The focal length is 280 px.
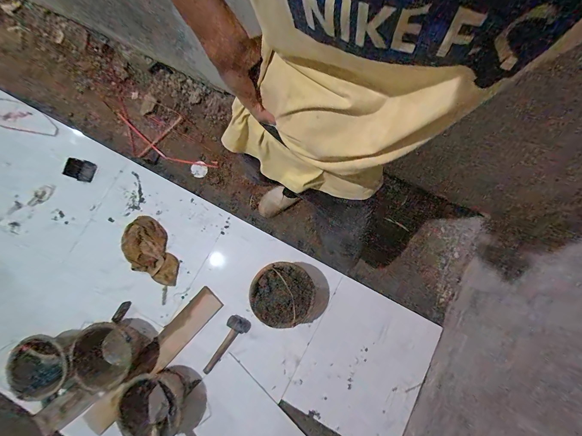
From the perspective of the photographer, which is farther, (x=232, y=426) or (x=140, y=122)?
(x=140, y=122)

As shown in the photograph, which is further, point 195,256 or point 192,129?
point 192,129

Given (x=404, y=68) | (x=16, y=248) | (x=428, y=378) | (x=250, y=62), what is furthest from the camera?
(x=16, y=248)

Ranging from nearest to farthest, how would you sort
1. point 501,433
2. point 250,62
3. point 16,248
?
1. point 250,62
2. point 501,433
3. point 16,248

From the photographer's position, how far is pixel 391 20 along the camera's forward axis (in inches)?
8.89

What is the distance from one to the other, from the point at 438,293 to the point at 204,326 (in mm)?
1041

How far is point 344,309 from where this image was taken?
1.238 m

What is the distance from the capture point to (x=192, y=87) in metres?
1.394

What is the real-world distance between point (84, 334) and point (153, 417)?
0.435 m

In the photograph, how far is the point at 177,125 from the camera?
4.580ft

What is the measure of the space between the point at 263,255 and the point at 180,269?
0.380 metres

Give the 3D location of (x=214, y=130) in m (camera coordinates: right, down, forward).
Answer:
(-0.374, -0.426, 1.348)

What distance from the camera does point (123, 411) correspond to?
41.42 inches

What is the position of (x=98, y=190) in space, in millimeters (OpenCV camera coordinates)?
(-896, -127, 1288)

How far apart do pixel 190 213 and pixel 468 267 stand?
1.256 m

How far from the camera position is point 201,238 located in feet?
4.158

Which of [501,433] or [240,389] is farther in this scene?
[240,389]

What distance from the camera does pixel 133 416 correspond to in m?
1.062

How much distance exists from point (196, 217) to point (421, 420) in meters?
1.235

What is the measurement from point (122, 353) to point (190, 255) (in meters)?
0.481

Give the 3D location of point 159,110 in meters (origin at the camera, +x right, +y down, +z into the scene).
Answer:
(-0.649, -0.531, 1.359)

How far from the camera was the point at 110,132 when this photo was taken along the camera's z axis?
4.306ft

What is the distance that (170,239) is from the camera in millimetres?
1281
